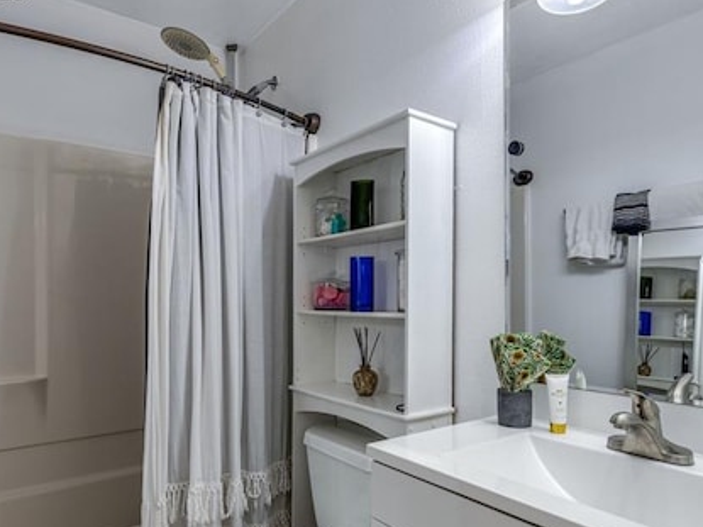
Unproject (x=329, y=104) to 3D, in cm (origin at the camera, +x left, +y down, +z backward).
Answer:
(9, -65, -206)

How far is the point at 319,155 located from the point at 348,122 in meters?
0.26

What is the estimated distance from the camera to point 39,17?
7.66 ft

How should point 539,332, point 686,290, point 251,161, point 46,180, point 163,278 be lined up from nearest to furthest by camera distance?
point 686,290, point 539,332, point 163,278, point 251,161, point 46,180

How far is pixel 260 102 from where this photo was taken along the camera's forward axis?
6.22 feet

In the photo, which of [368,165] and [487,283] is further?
[368,165]

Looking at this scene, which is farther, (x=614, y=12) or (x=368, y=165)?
(x=368, y=165)

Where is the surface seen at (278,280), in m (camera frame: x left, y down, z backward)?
(0.28, 0.07, -1.88)

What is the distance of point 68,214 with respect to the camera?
2.29 meters

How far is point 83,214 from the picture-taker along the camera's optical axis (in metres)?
2.33

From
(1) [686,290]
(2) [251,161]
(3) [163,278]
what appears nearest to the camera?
(1) [686,290]

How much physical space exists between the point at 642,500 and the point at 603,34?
1.09 metres

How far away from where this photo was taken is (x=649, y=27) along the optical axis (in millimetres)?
1143

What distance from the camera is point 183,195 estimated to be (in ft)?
5.37

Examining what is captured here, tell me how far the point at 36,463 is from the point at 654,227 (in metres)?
2.54

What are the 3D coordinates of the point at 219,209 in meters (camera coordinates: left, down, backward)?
(0.46, -0.18, -1.71)

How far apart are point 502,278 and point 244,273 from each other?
3.03 feet

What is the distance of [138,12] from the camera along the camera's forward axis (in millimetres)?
2468

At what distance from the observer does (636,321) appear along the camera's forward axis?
111 cm

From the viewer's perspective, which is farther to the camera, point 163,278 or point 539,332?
point 163,278

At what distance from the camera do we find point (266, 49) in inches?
99.2

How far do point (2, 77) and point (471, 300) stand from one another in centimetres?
227

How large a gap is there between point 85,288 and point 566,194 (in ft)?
6.99
